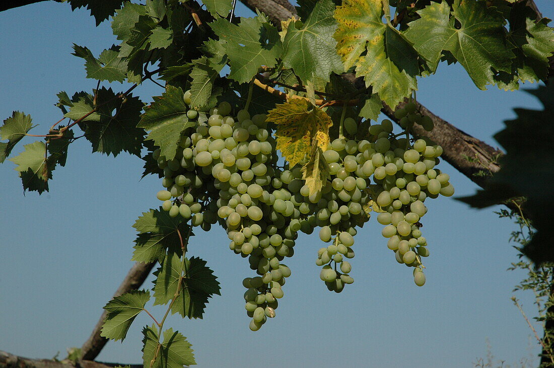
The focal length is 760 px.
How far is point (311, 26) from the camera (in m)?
0.928
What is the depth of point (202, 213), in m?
1.040
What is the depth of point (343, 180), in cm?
93.3
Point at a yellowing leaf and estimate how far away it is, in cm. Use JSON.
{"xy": [299, 128], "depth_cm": 93.5}
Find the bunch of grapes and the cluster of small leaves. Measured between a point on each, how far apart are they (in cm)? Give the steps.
Bunch of grapes: pixel (288, 204), depth ≈ 96.5 cm
Cluster of small leaves: pixel (166, 289), depth ≈ 110.6 cm
Offset in the image plane ≈ 21.7 cm
Depth offset = 110.6 - 96.5 = 14.1 cm
Distance = √(offset in the image plane² + depth offset²) = √(21.7² + 14.1²) = 25.9 cm
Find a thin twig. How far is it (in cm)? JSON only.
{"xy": [287, 96], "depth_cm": 97.0}
